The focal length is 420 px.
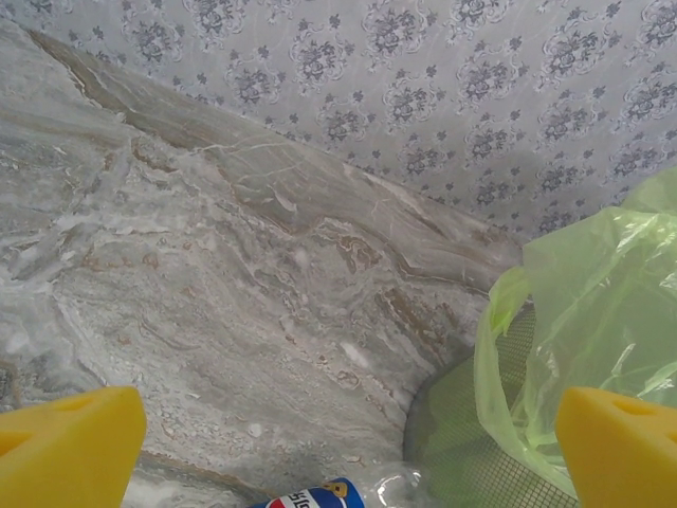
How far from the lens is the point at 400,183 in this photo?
58.4cm

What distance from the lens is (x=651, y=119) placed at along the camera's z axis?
47.2 centimetres

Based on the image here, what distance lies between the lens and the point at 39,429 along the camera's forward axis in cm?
7.0

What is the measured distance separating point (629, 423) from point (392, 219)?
451mm

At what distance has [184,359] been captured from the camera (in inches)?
12.79

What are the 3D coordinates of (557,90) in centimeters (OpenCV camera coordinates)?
(23.8, -18.2, 45.6)

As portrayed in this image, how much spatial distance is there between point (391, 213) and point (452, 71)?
6.86 inches

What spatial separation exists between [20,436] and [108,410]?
14 millimetres

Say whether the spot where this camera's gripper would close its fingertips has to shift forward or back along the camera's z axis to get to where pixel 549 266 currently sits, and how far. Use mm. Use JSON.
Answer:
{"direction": "forward", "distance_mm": 75}

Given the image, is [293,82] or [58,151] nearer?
[58,151]

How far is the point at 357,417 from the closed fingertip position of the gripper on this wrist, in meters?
0.286

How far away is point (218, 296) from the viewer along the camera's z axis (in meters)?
0.365

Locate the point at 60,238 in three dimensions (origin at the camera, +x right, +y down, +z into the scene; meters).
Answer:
(-0.230, -0.013, 0.334)

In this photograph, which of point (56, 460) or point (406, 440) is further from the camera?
point (406, 440)

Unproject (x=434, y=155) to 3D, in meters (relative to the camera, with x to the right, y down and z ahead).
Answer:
(0.118, -0.130, 0.541)

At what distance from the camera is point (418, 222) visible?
0.533 metres

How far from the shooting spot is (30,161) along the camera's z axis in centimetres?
35.8

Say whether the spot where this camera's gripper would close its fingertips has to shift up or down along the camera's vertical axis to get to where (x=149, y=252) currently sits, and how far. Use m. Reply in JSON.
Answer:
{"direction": "up", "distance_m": 0.037}

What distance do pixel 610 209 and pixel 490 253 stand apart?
1.360 feet

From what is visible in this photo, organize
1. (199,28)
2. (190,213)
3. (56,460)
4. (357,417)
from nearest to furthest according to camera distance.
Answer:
(56,460) → (357,417) → (190,213) → (199,28)

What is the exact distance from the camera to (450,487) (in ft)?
0.993

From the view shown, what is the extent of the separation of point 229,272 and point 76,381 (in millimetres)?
144

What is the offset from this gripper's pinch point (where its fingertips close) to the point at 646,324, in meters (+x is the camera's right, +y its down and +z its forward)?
(0.104, -0.011, 0.050)

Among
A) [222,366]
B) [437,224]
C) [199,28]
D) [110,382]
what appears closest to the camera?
[110,382]

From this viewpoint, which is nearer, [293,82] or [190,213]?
[190,213]

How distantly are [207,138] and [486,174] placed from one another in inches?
14.02

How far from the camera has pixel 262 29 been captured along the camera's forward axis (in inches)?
17.13
